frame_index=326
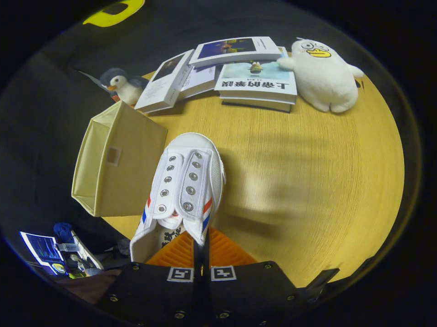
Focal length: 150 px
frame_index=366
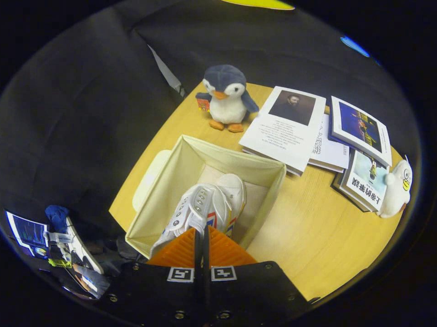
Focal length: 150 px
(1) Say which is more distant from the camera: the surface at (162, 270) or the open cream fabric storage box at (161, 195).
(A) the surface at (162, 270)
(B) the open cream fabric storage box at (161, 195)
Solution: B
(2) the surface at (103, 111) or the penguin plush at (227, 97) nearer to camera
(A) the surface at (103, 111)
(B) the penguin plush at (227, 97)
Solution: B
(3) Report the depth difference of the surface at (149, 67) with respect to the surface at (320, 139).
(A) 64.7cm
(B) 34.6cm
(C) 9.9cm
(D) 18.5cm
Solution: B
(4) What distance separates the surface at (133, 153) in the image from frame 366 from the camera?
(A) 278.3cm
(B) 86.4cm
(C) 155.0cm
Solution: B
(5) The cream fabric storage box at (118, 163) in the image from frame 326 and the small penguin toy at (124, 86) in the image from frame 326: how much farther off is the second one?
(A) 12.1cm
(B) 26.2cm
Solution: A
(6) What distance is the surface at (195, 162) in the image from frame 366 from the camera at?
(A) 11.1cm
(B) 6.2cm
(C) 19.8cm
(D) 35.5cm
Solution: D
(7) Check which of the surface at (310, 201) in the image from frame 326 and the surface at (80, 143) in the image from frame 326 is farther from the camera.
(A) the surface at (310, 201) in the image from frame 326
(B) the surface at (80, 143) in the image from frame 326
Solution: B
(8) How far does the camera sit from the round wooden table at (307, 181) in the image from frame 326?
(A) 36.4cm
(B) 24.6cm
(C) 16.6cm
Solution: B
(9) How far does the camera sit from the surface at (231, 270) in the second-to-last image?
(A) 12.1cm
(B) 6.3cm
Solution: B
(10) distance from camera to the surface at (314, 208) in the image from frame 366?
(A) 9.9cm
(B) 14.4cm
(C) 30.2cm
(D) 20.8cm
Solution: C
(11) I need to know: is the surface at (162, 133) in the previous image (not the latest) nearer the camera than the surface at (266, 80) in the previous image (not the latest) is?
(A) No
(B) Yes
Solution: A
